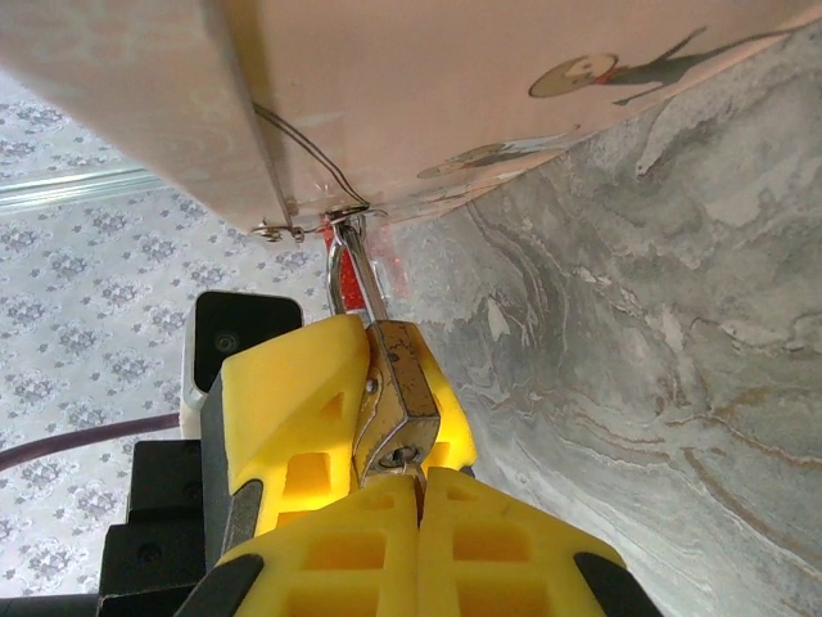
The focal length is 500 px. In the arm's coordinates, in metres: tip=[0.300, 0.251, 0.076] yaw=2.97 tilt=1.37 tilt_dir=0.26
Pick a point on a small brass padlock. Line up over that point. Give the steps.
Small brass padlock: pixel (409, 392)
Where the gripper would land: (699, 428)
Offset right in the image ≈ -0.018 m
Offset up in the image ≈ 0.006 m
Image right, in the arm's axes = (cos(yaw), sin(yaw)) = (cos(2.97), sin(2.97)) = (-0.985, 0.171)
Image up, in the arm's axes = (-sin(yaw), cos(yaw)) = (-0.171, -0.985)
Move = offset right * image right + offset up * image up = -0.018 * (-0.985, 0.171) + 0.006 * (-0.171, -0.985) = (0.017, -0.009) m
New position = tip + move = (0.300, 0.251) + (0.017, -0.009) = (0.317, 0.242) m
Length of the move = sqrt(0.017^2 + (-0.009)^2) = 0.019 m
Already lined up (within 0.02 m)? 0.019 < 0.02, so yes
